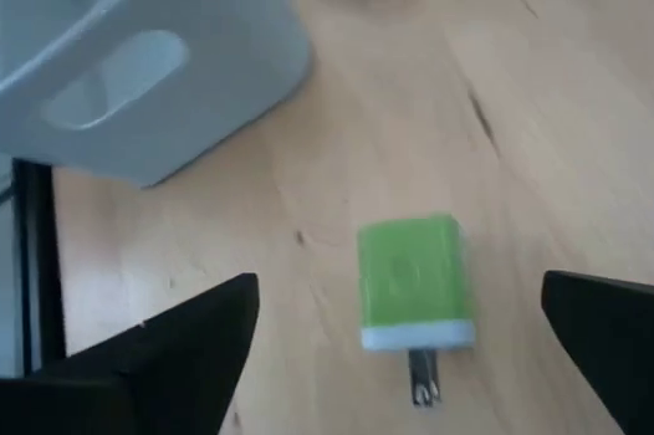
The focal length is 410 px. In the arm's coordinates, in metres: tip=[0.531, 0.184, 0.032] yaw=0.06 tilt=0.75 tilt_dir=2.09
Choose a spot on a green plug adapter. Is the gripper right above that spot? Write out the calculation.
Green plug adapter: pixel (414, 288)
Going straight down, the gripper lands at: (412, 292)
Gap right in the picture ~ 0.001 m
Gap up in the picture ~ 0.001 m
Picture right, in the arm's axes = (cos(yaw), sin(yaw)) = (cos(0.06), sin(0.06)) = (0.998, 0.060)
Picture up, in the arm's axes = (-sin(yaw), cos(yaw)) = (-0.060, 0.998)
Move = gap right * picture right + gap up * picture up = 0.001 * (0.998, 0.060) + 0.001 * (-0.060, 0.998) = (0.001, 0.001) m
New position = tip + move = (0.531, 0.184) + (0.001, 0.001) = (0.532, 0.185) m
Distance to move = sqrt(0.001**2 + 0.001**2) = 0.001 m
Lined up (within 0.02 m)? 0.001 < 0.02, so yes
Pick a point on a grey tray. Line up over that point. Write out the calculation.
Grey tray: pixel (108, 75)
Going straight down, the gripper lands at: (412, 292)
Gap right in the picture ~ -0.192 m
Gap up in the picture ~ 0.143 m
Picture right, in the arm's axes = (cos(yaw), sin(yaw)) = (cos(0.06), sin(0.06)) = (0.998, 0.060)
Picture up, in the arm's axes = (-sin(yaw), cos(yaw)) = (-0.060, 0.998)
Move = gap right * picture right + gap up * picture up = -0.192 * (0.998, 0.060) + 0.143 * (-0.060, 0.998) = (-0.200, 0.131) m
New position = tip + move = (0.531, 0.184) + (-0.200, 0.131) = (0.331, 0.315) m
Distance to move = sqrt((-0.200)**2 + 0.131**2) = 0.239 m
Lined up to begin with (within 0.02 m)? 0.239 >= 0.02, so no
